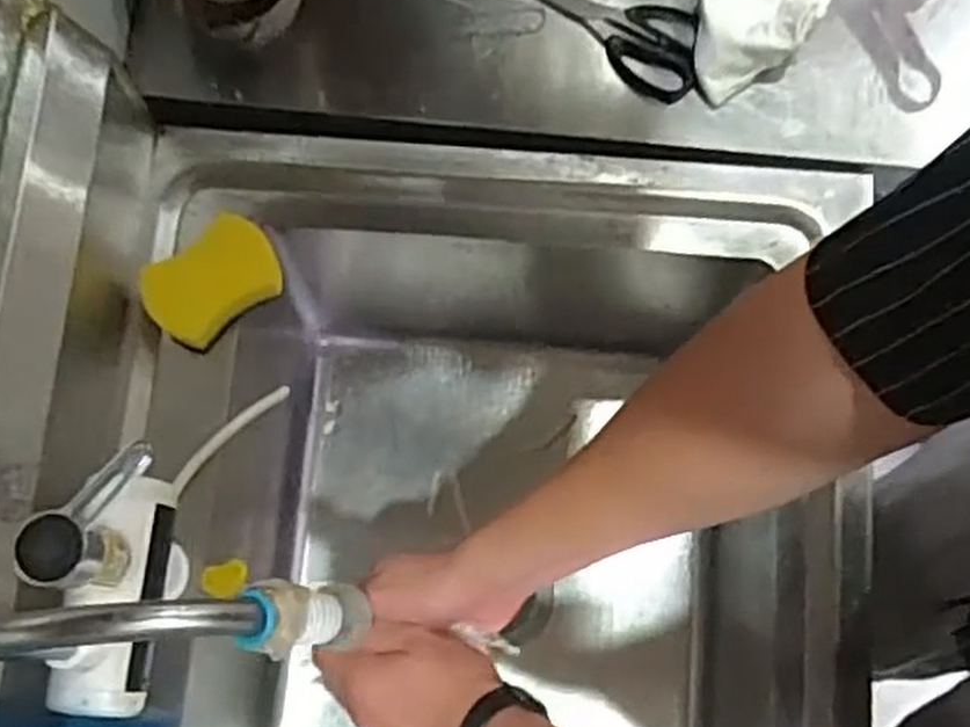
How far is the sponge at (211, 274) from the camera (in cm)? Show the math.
Edges: (154, 324), (271, 240)
True size ≈ 10.7 cm
Apparent size = sqrt((271 - 154)^2 + (324 - 240)^2) = 144 px
Focal length ≈ 920 px
Distance = focal length * true size / apparent size = 920 * 10.7 / 144 = 68.4 cm
